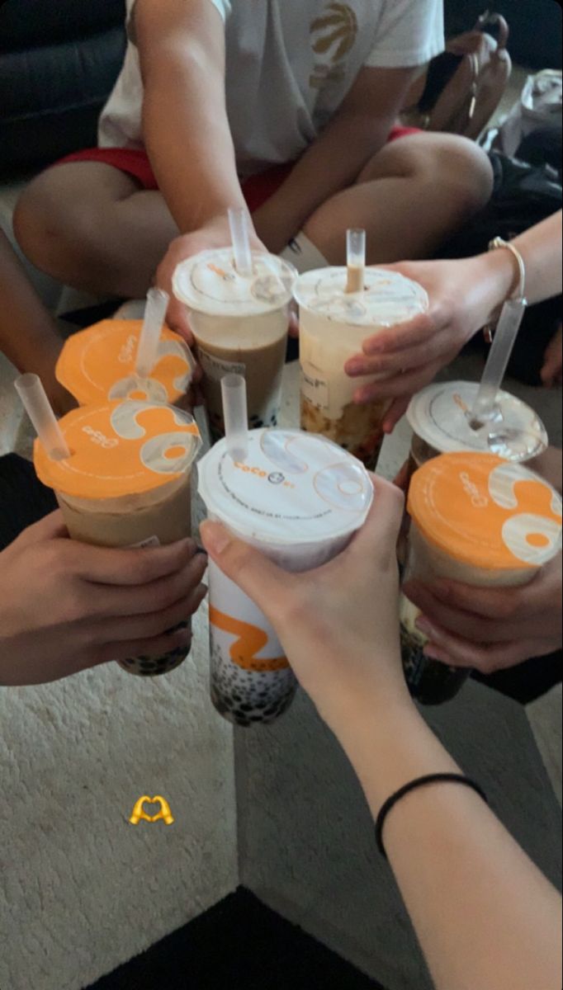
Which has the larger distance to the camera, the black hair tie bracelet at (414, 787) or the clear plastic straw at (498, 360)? The clear plastic straw is the more distant one.
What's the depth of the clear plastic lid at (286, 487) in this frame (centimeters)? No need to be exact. The depth is 47 cm.
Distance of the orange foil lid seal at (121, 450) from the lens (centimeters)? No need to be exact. 50 cm.
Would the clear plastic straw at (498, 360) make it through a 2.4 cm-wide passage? Yes
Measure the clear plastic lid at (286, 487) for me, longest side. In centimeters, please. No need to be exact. Estimated 10 cm.
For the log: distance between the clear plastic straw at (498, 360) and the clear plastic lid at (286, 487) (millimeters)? It comes to 185 mm.
